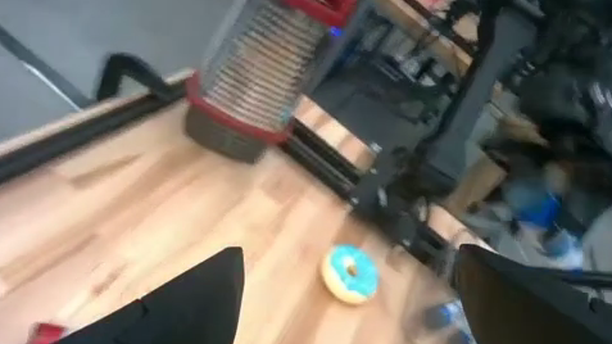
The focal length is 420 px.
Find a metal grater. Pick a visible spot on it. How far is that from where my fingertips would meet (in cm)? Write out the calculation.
Where the fingertips would meet: at (357, 262), depth: about 11.0 cm
Metal grater: at (297, 0), depth: about 46.4 cm
Ahead = object depth - fingertip depth = 46.4 - 11.0 = 35.4 cm
Right of the fingertips: about -3.4 cm
Down from the fingertips: about -23.0 cm
Straight-line distance = sqrt(ahead^2 + right^2 + down^2) = sqrt(35.4^2 + (-3.4)^2 + (-23.0)^2) = 42.4 cm
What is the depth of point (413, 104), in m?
3.008
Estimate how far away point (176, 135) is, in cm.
59.0
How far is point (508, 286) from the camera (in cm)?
8.3
